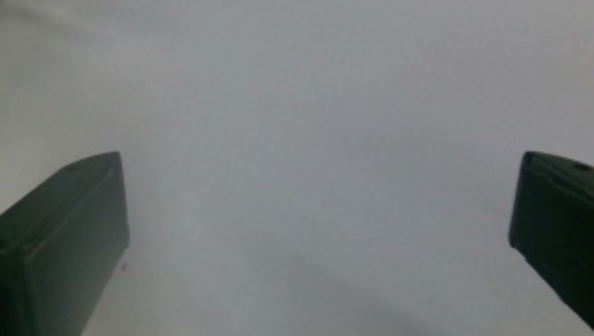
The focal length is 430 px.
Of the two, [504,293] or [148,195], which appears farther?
[148,195]

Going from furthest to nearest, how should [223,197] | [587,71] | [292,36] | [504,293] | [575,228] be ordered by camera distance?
[292,36], [587,71], [223,197], [504,293], [575,228]

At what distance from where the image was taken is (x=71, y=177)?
7.7 centimetres

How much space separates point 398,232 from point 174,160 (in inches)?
4.17

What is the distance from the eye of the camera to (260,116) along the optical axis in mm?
211

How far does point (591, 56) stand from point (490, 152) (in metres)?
0.086

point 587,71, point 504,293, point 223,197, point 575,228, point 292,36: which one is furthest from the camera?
point 292,36

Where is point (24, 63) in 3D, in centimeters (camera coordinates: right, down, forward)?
(-17.8, -6.8, 26.6)

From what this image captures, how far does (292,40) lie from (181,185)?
114mm

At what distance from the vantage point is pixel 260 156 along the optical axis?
19.5 centimetres

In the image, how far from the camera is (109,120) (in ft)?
0.728

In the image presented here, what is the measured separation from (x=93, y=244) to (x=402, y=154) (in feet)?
0.461

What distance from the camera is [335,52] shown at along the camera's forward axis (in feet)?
0.781

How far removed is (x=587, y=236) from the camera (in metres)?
0.076

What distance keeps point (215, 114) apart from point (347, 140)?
69 mm

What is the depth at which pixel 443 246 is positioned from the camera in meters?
0.160

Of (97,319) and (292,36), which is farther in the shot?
(292,36)

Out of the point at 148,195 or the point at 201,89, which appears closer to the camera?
the point at 148,195

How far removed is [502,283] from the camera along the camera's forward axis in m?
0.149

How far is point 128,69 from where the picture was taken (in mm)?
249

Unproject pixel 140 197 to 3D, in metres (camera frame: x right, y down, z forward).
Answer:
(-0.069, 0.013, 0.188)

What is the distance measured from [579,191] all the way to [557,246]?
0.49 inches

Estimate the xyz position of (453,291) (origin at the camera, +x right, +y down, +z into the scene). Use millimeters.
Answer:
(52, 41, 149)
